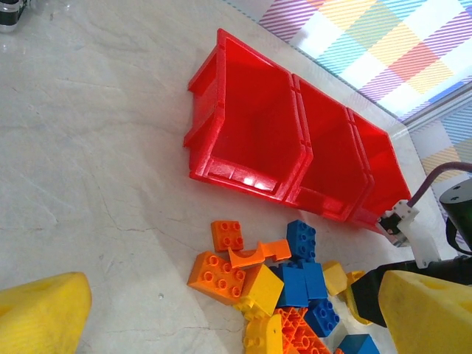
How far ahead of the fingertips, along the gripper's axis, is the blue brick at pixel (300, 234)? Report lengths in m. 0.224 m.
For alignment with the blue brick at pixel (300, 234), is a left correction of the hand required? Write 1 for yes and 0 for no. 0
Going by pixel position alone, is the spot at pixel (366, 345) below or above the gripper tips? Below.
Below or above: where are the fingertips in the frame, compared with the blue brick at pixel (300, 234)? Below.
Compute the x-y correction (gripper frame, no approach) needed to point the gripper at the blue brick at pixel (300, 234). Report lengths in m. Right: 0.085 m, down: 0.148 m.
